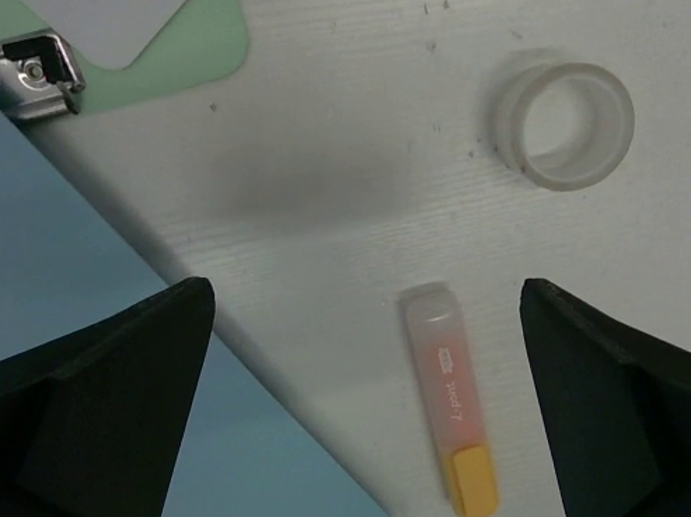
Prompt: Suppose the metal clip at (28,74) moved straight down the image without any sideways drift. Would it end up in the right half of the frame?
Response: No

Prompt: Suppose the image is mirrored across its vertical midline. Is the metal clip then right or left of centre?
Response: Right

